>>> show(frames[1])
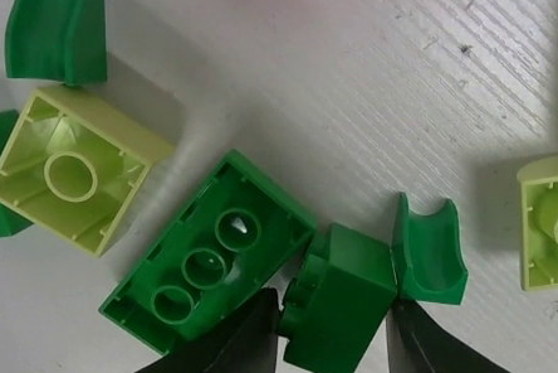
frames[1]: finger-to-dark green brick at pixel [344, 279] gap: 2 centimetres
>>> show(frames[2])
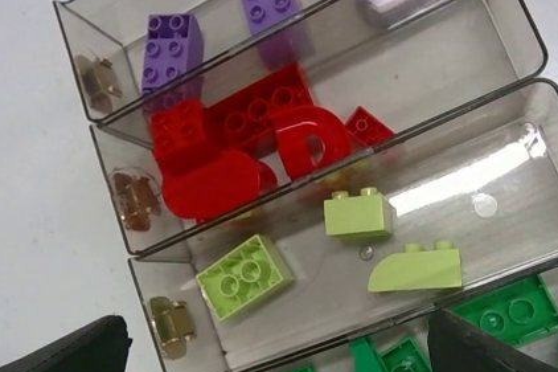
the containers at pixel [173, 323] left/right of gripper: Left
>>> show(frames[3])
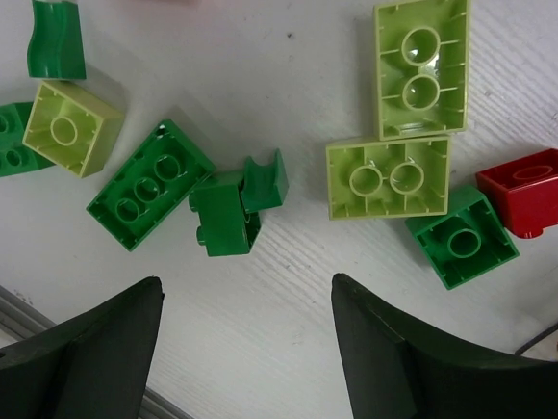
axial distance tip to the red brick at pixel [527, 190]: 2 centimetres
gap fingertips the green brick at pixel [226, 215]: 3 centimetres
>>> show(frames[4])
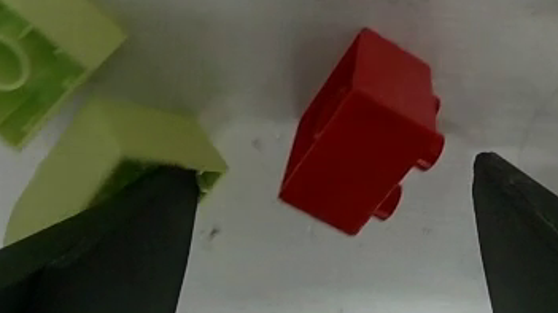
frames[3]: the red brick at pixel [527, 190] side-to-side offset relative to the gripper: Right: 10 centimetres
